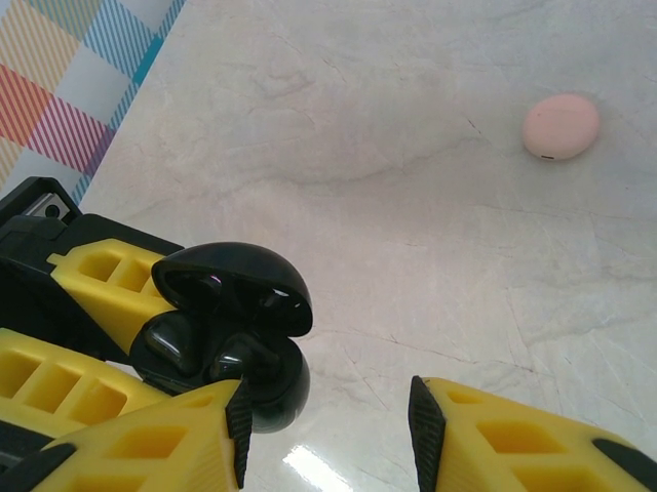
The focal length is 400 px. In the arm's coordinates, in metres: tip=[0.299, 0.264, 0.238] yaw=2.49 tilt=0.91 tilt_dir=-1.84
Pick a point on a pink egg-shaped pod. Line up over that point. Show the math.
Pink egg-shaped pod: at (559, 126)
Going straight down, the gripper lands at: (470, 399)
Offset right in the picture ≈ 0.089 m
Offset up in the picture ≈ 0.182 m
Picture right, in the arm's axes = (cos(yaw), sin(yaw)) = (cos(2.49), sin(2.49)) = (-0.795, 0.606)
Picture up, in the arm's axes = (-sin(yaw), cos(yaw)) = (-0.606, -0.795)
Move = offset right × picture right + offset up × picture up = 0.089 × (-0.795, 0.606) + 0.182 × (-0.606, -0.795) = (-0.181, -0.091) m
Target = tip + move = (0.299, 0.264) + (-0.181, -0.091) = (0.118, 0.173) m
Length of the move = √((-0.181)² + (-0.091)²) = 0.203 m
Lined up before moving (within 0.02 m)? 0.203 ≥ 0.02, so no
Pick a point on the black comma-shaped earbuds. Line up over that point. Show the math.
Black comma-shaped earbuds: at (241, 357)
Going straight down, the gripper lands at: (470, 399)
Offset right in the picture ≈ -0.020 m
Offset up in the picture ≈ 0.010 m
Picture right, in the arm's axes = (cos(yaw), sin(yaw)) = (cos(2.49), sin(2.49)) = (-0.795, 0.606)
Picture up, in the arm's axes = (-sin(yaw), cos(yaw)) = (-0.606, -0.795)
Move = offset right × picture right + offset up × picture up = -0.020 × (-0.795, 0.606) + 0.010 × (-0.606, -0.795) = (0.010, -0.020) m
Target = tip + move = (0.299, 0.264) + (0.010, -0.020) = (0.309, 0.244) m
Length of the move = √(0.010² + (-0.020)²) = 0.022 m
Lined up before moving (within 0.02 m)? 0.022 ≥ 0.02, so no
